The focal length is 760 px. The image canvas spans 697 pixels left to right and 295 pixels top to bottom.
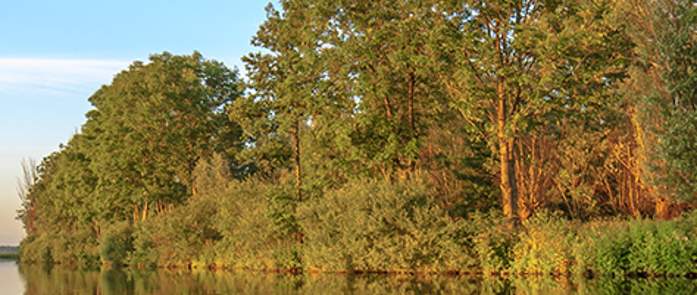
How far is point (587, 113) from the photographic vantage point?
102ft

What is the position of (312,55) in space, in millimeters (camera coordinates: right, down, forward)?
(-1661, -4014, 33448)

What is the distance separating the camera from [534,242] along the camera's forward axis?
1074 inches

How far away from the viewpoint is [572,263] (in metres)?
26.1

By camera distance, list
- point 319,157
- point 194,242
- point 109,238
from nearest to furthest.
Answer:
1. point 319,157
2. point 194,242
3. point 109,238

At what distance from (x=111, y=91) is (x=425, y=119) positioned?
33.3 m

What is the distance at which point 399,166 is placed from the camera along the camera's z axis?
33308 mm

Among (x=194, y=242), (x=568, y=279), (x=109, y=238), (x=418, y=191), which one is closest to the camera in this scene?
(x=568, y=279)

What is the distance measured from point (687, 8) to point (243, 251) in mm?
23452

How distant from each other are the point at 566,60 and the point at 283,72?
1376 cm

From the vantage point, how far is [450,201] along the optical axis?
35.3 metres

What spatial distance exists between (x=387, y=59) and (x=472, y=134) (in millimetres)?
5281

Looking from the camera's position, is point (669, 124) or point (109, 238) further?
point (109, 238)

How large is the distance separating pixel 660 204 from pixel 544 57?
6.78 metres

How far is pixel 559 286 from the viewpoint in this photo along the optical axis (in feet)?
71.4

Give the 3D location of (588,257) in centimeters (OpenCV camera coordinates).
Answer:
(737, 349, 2546)

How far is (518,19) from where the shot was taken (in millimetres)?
28703

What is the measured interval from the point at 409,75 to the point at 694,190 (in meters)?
11.9

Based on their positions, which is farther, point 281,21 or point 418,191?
point 281,21

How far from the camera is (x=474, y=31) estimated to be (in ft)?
93.1

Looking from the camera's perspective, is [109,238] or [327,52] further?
[109,238]

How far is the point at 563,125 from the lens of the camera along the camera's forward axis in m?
35.5

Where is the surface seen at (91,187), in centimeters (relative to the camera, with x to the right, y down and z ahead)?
(-2245, 346, 6401)
